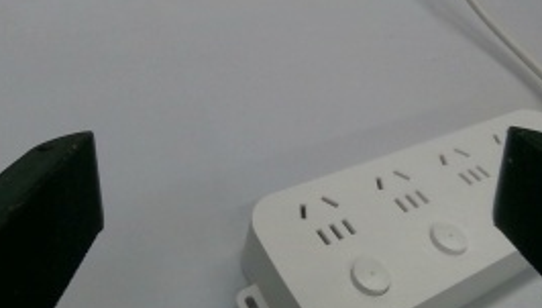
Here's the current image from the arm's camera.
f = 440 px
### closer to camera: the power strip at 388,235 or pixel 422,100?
power strip at 388,235

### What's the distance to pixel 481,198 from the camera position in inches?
8.2

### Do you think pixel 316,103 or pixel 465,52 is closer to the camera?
pixel 316,103

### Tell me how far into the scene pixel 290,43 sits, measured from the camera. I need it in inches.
14.0

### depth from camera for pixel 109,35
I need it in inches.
13.0

